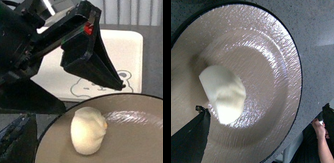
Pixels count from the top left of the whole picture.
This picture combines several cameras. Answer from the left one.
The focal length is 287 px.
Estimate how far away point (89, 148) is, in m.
0.360
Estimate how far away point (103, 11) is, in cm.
73.8
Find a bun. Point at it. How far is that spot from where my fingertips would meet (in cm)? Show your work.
Where the fingertips would meet: pixel (145, 122), depth ≈ 10.0 cm
Bun: pixel (88, 130), depth ≈ 35.0 cm
Forward = object depth - fingertip depth = 35.0 - 10.0 = 25.0 cm
Right of the fingertips ≈ -5.0 cm
Down from the fingertips ≈ 6.7 cm
Distance = sqrt(forward^2 + right^2 + down^2) = sqrt(25.0^2 + (-5.0)^2 + 6.7^2) = 26.4 cm
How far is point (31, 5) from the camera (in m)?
0.261
